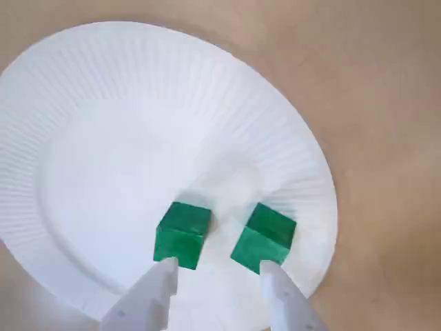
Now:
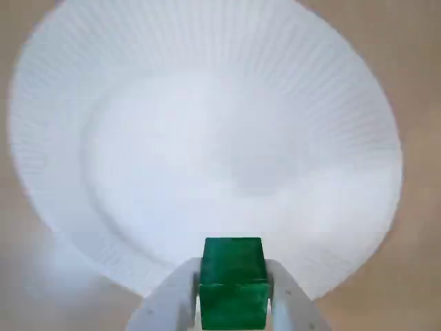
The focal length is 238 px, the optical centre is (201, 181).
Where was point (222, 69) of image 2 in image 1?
[175, 98]
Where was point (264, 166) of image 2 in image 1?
[239, 187]
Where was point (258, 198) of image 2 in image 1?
[239, 219]
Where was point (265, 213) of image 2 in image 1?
hidden
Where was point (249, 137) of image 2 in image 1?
[217, 160]
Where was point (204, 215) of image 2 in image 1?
hidden
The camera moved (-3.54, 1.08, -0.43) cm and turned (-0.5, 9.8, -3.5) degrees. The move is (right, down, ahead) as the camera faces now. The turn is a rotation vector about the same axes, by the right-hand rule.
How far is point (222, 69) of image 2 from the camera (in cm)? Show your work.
Match in image 1: (175, 98)
Lens distortion: small
Corrected for the turn = (175, 98) rotated by (0.5, -9.8, 3.5) degrees = (138, 90)
Shift in x = 138 - 222 = -84 px
Pixels from centre = 138 - 201 = -63 px
Depth = (focal length * move right - pixels from centre * move ahead) / shift = (238 * (-3.54) - (-63) * (-0.43)) / (-84) = (-842.52 - 27.09) / (-84) = -869.61 / (-84) = 10.4 cm
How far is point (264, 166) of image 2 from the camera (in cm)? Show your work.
Match in image 1: (239, 187)
Lens distortion: small
Corrected for the turn = (239, 187) rotated by (0.5, -9.8, 3.5) degrees = (198, 186)
Shift in x = 198 - 264 = -66 px
Pixels from centre = 198 - 201 = -3 px
Depth = (focal length * move right - pixels from centre * move ahead) / shift = (238 * (-3.54) - (-3) * (-0.43)) / (-66) = (-842.52 - 1.29) / (-66) = -843.81 / (-66) = 12.8 cm
